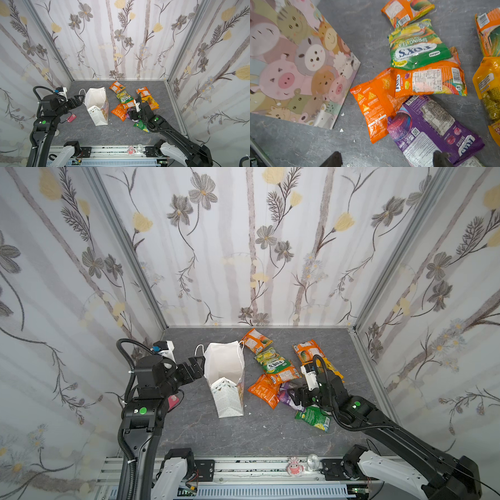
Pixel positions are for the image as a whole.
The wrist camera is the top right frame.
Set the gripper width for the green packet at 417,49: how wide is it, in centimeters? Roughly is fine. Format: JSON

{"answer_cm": 12}

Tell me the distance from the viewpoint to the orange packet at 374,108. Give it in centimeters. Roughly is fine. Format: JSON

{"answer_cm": 26}

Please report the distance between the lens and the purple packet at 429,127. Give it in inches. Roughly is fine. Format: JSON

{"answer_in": 8}

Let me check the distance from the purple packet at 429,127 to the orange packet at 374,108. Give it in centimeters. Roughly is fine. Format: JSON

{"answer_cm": 12}

